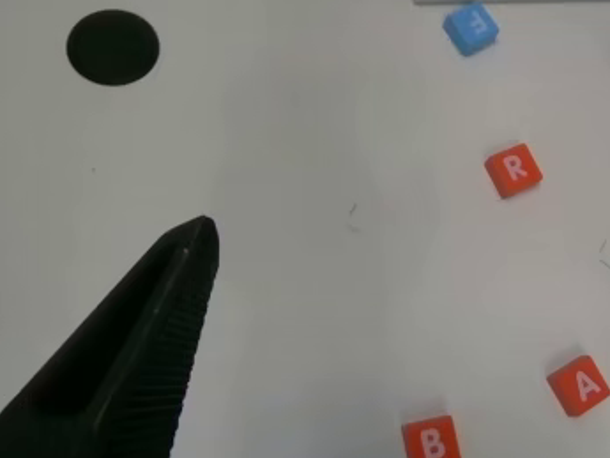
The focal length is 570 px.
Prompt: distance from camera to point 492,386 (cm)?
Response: roughly 35.6 centimeters

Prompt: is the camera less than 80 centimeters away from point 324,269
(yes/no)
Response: yes

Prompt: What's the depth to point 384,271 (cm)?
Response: roughly 37.5 centimeters

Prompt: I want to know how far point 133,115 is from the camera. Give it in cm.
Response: roughly 39.7 centimeters

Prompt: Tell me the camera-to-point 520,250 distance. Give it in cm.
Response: roughly 38.5 centimeters

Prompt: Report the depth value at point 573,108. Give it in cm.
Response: roughly 42.2 centimeters

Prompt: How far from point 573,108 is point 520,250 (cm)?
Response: roughly 12.7 centimeters

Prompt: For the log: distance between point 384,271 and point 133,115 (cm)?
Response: roughly 19.4 centimeters

